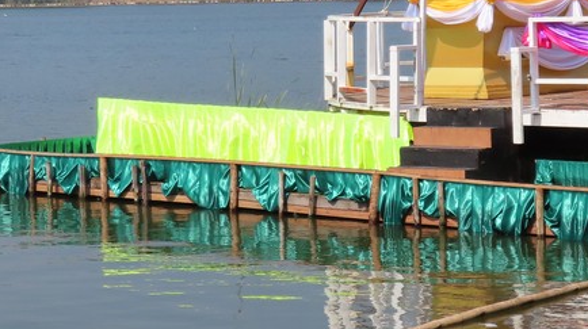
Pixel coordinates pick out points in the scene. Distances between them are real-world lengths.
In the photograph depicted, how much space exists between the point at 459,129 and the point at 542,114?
1.34 meters

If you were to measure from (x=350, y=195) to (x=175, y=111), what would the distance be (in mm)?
4611

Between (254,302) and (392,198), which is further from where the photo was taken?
(392,198)

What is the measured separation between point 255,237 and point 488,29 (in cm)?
457

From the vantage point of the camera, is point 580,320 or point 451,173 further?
point 451,173

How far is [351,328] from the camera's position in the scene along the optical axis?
62.8ft

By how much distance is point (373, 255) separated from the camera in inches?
932

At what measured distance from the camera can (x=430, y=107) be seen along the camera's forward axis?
25.8m

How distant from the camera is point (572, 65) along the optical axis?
1041 inches

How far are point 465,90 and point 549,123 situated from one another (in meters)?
2.61

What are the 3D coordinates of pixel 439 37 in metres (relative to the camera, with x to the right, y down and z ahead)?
(2.24, -1.96, 27.10)

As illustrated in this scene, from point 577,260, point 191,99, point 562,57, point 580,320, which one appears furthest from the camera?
point 191,99

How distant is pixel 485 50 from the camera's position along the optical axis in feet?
87.7

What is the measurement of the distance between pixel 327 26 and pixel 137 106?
347 centimetres

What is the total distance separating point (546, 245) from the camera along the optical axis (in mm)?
23511

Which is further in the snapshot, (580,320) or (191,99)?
(191,99)

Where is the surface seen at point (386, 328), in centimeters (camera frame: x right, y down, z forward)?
(100, 177, 1902)

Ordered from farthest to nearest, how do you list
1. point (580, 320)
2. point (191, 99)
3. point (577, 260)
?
point (191, 99)
point (577, 260)
point (580, 320)

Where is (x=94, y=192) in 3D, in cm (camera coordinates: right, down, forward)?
(-335, 48, 2977)

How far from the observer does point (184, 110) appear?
2909 cm

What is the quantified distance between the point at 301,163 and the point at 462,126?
3157mm

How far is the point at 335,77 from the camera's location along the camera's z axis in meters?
28.9

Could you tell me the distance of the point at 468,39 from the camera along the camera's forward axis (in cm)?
2685
